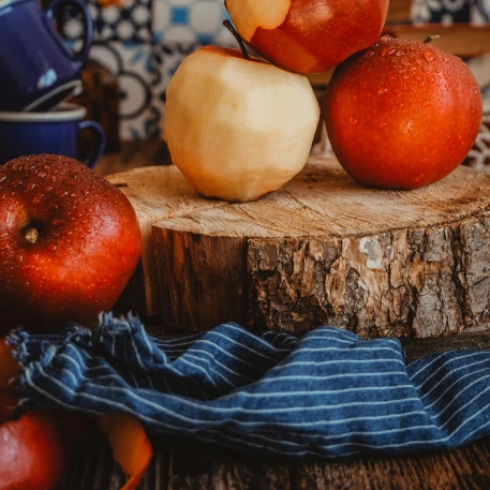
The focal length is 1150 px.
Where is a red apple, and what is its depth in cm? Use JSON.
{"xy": [45, 245], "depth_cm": 51.8}
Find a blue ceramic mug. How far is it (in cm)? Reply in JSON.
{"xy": [20, 139], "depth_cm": 72.3}
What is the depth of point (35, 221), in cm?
52.9
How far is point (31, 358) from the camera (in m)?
0.486
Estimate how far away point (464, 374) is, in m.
0.521
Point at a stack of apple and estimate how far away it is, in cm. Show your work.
Pixel: (299, 38)
Edges: (181, 63), (479, 91)
Apparent size = √((479 − 181)² + (91 − 63)²) = 299 px
Physical size ≈ 15.5 cm
Depth = focal length × physical size ÷ apparent size = 1150 × 15.5 ÷ 299 = 59.6 cm
